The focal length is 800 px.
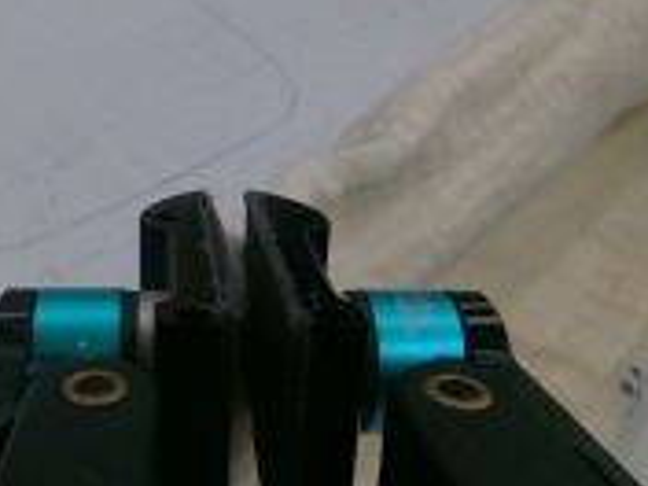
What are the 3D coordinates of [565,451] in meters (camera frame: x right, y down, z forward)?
(0.018, 0.016, 0.068)

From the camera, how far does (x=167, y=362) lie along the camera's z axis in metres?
0.078

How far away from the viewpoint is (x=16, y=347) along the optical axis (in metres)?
0.078

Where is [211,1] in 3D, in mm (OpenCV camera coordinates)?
(-41, -89, 290)

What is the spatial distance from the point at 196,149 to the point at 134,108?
0.078 feet

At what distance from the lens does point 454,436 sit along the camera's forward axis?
69 millimetres

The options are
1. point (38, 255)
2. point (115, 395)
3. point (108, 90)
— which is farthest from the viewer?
point (108, 90)

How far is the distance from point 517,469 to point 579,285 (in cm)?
18.9

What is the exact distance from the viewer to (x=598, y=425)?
0.688 ft

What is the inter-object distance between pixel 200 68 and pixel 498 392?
0.203 metres

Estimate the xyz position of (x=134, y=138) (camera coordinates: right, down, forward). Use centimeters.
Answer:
(-5.4, -3.0, 22.3)

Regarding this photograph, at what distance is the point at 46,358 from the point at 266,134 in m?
0.174

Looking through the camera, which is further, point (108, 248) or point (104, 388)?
point (108, 248)

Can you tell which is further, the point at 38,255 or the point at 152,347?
the point at 38,255

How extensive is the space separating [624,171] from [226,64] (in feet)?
0.461

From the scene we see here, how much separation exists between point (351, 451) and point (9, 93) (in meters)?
0.176

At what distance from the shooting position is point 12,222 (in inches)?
7.31

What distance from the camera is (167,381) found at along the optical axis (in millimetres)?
78

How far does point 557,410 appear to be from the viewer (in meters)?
0.077

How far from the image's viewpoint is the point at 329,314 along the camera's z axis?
81mm

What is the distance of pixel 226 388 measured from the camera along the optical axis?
80mm

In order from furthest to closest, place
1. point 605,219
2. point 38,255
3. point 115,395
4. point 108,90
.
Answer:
point 605,219
point 108,90
point 38,255
point 115,395
